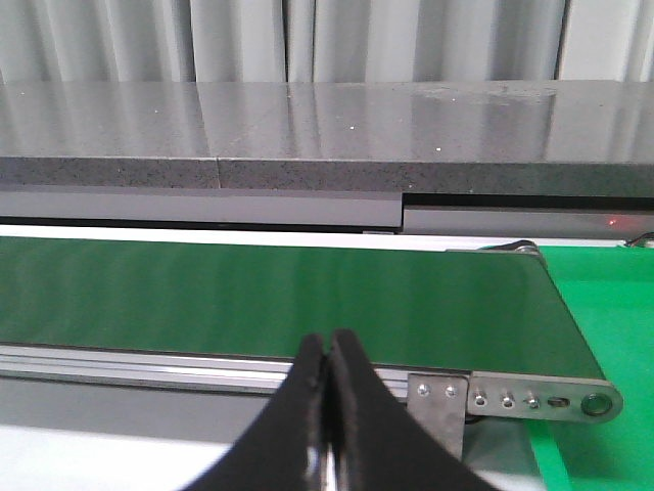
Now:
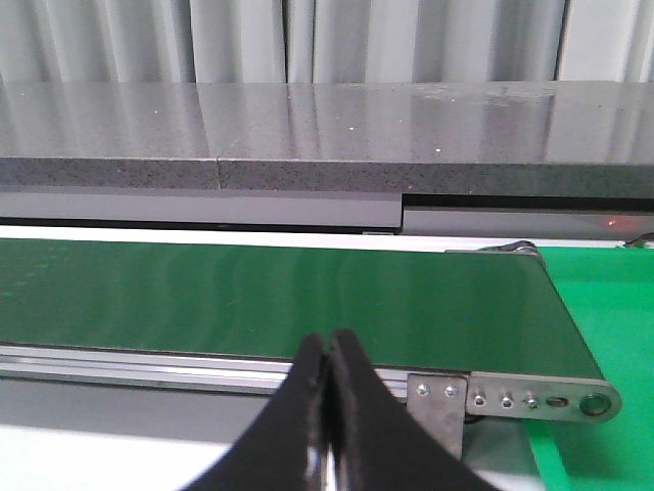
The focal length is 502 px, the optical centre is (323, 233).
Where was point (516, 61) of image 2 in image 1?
[516, 61]
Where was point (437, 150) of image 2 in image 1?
[438, 149]
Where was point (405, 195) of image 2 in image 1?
[405, 195]
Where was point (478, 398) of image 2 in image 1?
[479, 398]
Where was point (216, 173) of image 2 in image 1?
[216, 172]
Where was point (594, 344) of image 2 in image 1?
[595, 344]
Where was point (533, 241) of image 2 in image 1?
[534, 241]
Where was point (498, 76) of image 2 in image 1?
[498, 75]
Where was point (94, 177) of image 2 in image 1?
[94, 176]
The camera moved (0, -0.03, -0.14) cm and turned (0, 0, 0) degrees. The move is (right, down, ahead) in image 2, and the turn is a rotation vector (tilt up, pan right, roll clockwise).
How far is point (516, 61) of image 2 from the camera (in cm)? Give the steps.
In image 1: (516, 61)
Lens distortion: small
Corrected for the turn = (516, 61) rotated by (0, 0, 0) degrees = (516, 61)
Disparity in x = 516 - 516 = 0 px, too small to triangulate
Estimated depth ≈ 118.3 cm
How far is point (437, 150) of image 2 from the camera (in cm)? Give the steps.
In image 1: (438, 149)
Lens distortion: small
Corrected for the turn = (438, 149) rotated by (0, 0, 0) degrees = (438, 149)
Disparity in x = 438 - 437 = 1 px, too small to triangulate
Estimated depth ≈ 61.1 cm
